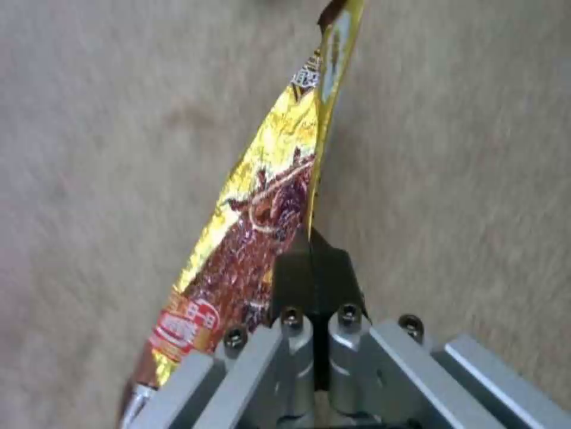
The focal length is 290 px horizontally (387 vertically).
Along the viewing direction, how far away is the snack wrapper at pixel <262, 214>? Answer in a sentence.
The distance between the lens and the snack wrapper at pixel <262, 214> is 5.8 inches.
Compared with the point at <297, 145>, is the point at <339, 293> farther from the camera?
no
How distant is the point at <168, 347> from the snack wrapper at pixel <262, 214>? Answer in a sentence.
Going straight from the snack wrapper at pixel <262, 214> to the point at <168, 347> covers 2.5 inches.
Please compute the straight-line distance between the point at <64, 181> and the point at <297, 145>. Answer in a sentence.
A straight line from the point at <64, 181> to the point at <297, 145> would be 5.8 inches long.
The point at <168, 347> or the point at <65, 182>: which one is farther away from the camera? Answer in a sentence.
Looking at the point at <168, 347> and the point at <65, 182>, the one further back is the point at <65, 182>.
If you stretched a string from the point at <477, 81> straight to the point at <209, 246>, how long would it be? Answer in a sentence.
The Euclidean distance from the point at <477, 81> to the point at <209, 246> measures 7.3 inches.
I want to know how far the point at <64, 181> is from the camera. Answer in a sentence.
The photo places the point at <64, 181> at a depth of 7.1 inches.
